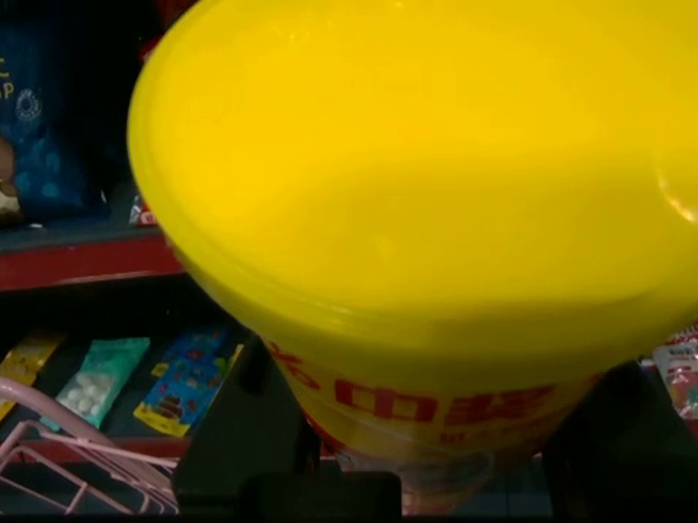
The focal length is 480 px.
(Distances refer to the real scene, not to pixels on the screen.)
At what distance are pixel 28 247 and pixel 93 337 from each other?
0.556 meters

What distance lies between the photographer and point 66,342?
1079 mm

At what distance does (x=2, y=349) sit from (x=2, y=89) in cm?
74.2

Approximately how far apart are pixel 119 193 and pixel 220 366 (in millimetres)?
392

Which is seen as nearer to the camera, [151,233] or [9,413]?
[151,233]

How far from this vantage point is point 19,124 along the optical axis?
1.966 ft

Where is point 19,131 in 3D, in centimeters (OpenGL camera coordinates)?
(-39.3, 15.6, -59.9)

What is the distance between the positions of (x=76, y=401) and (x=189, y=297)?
0.904 feet

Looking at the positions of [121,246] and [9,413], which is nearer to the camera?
[121,246]

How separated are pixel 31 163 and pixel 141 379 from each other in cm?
49.2

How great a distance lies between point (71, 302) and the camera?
3.685 feet

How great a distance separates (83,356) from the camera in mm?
1039

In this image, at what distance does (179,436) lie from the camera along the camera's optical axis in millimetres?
811

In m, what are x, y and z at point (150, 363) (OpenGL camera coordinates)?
(-0.391, -0.206, -0.967)

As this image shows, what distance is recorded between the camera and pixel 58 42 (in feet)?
2.027

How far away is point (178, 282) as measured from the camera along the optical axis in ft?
3.349

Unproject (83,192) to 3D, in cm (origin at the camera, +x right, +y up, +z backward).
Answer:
(-32.0, 8.3, -60.0)

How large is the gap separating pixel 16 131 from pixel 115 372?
1.697ft

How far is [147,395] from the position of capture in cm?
91.3

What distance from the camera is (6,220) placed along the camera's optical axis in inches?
24.22
